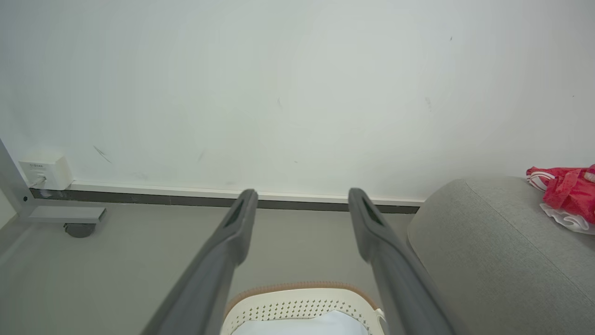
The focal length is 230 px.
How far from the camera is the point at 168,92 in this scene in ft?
1.814

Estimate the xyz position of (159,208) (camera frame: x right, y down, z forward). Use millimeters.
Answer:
(-446, 100, 721)

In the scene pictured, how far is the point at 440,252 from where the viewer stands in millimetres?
532

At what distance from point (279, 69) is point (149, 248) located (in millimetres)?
583

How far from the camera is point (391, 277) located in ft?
0.213

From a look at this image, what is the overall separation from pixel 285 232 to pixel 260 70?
48.3 cm

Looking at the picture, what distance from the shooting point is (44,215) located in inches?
21.15

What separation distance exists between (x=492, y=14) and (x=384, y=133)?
15.27 inches

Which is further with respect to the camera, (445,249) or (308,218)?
(308,218)

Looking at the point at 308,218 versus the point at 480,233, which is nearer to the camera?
the point at 480,233

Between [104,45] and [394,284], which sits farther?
[104,45]

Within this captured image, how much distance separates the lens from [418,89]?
63.1 cm

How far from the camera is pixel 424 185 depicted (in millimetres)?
854

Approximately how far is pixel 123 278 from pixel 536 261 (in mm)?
848

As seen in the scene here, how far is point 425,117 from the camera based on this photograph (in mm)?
686

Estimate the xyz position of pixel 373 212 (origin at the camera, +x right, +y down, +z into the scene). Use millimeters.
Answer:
(30, 14, 89)

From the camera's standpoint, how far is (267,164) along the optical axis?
0.710 meters
